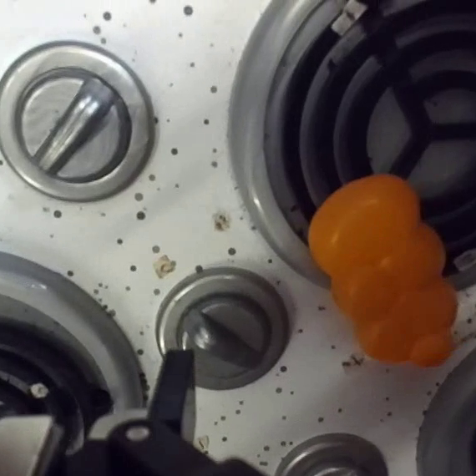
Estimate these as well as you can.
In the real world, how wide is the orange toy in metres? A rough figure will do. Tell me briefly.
Width-wise, the orange toy comes in at 0.04 m.

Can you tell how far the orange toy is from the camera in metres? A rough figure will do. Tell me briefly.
The z-distance from the camera to the orange toy is 0.21 m.

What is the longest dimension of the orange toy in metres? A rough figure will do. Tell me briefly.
The physical length of the orange toy comes to roughly 0.08 m.

